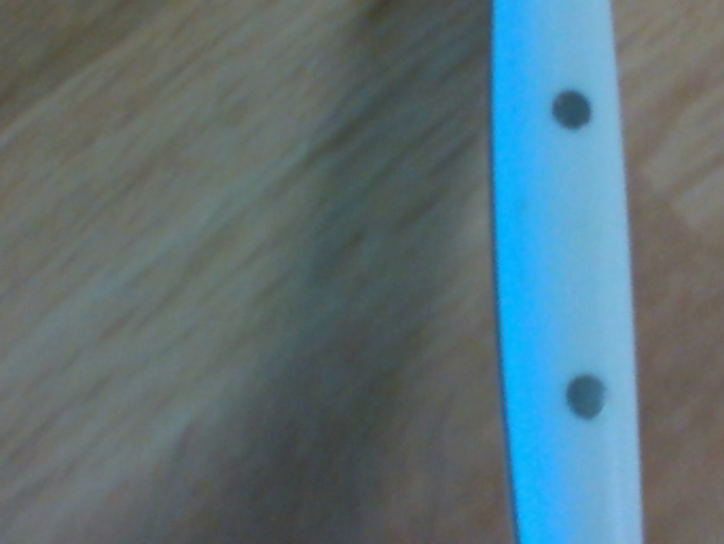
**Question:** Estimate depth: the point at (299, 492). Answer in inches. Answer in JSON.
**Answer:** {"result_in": 6.9}

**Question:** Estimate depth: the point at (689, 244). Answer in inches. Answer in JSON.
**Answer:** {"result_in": 7.1}

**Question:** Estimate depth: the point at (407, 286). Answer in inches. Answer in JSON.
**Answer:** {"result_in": 7.0}

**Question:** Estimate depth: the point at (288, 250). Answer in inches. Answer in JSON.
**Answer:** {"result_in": 7.0}

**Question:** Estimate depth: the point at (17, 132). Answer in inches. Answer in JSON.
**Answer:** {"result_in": 6.9}

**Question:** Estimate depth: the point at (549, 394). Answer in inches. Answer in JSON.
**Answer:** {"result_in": 5.7}

